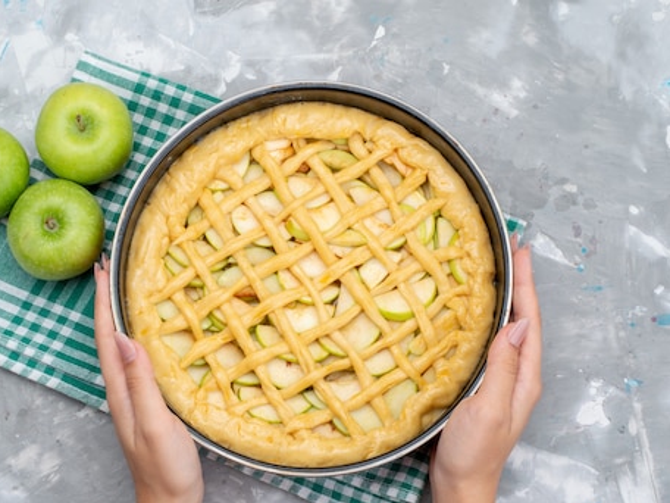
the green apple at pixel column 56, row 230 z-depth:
93.8 cm
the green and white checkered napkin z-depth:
98.3 cm
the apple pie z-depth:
89.9 cm
